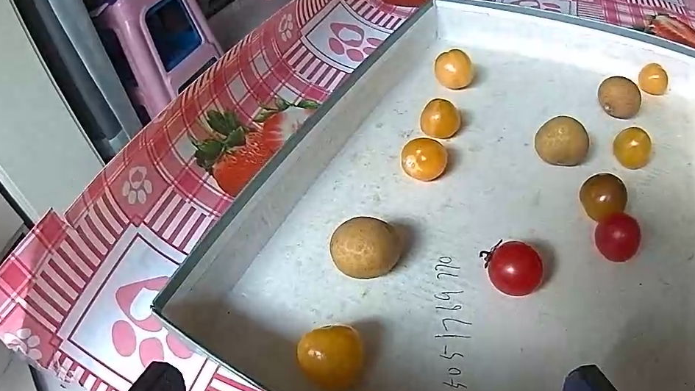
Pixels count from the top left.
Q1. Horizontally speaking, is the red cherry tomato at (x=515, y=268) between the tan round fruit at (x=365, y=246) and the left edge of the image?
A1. no

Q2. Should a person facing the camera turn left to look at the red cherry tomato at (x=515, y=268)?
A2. yes

